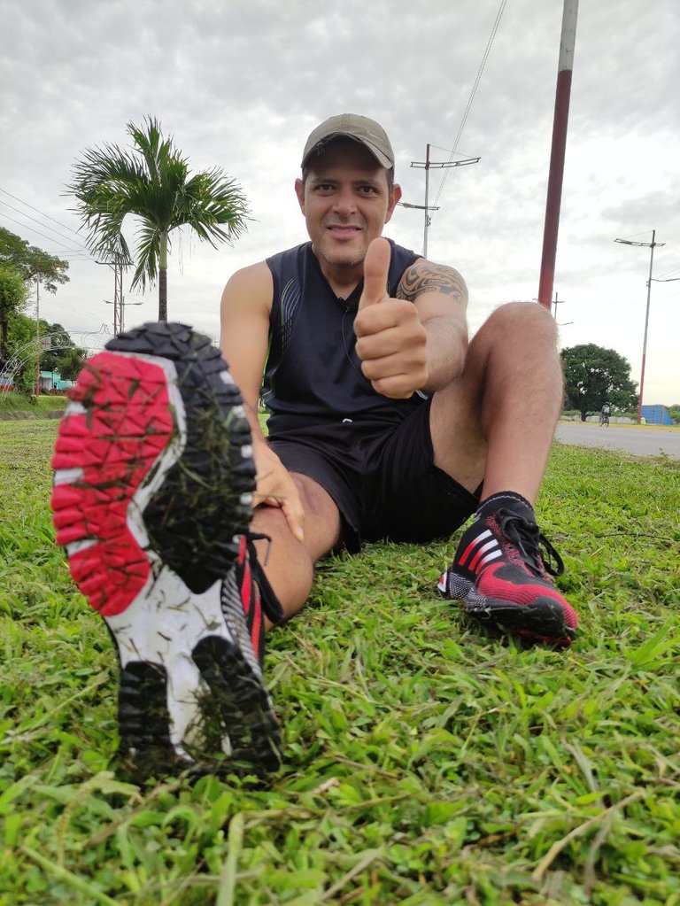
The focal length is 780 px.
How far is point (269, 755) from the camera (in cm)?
83.0
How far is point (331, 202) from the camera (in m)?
1.652
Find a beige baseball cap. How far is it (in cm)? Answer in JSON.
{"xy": [355, 132], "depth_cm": 159.7}
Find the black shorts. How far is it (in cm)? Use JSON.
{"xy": [377, 476], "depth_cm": 152.6}
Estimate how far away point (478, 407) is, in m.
1.469
